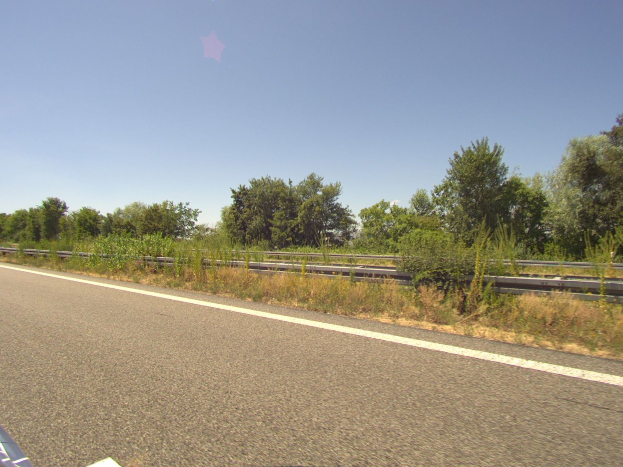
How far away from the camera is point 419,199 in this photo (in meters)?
39.4

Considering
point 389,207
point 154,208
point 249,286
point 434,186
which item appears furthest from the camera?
point 154,208

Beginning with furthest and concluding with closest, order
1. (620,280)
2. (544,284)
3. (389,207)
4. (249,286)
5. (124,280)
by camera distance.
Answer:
(389,207)
(124,280)
(249,286)
(544,284)
(620,280)

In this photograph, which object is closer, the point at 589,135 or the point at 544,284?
the point at 544,284

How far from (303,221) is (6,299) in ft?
102

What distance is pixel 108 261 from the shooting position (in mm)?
16692

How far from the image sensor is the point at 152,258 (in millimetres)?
14185

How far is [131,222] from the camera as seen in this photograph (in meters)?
68.7

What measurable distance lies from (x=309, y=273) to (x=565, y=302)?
5.18 m

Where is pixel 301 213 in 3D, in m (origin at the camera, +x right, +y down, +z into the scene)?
(-1.05, -2.03, 40.63)

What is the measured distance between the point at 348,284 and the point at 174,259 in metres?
7.01

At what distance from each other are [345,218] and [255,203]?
33.6 ft

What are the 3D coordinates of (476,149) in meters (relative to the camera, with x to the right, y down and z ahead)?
(11.84, -5.92, 28.51)

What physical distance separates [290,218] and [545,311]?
35554 mm

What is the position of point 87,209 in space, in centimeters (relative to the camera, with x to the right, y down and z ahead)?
(-4547, -461, 7714)

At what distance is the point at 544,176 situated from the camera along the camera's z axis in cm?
2985

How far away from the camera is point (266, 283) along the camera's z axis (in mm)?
10158

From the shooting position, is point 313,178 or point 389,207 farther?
point 313,178

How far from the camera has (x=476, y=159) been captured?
27.0m

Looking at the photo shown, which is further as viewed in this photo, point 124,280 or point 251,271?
point 124,280

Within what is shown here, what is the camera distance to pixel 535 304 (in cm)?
675

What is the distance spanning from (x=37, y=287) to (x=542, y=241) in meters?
28.5

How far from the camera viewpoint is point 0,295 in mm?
9806
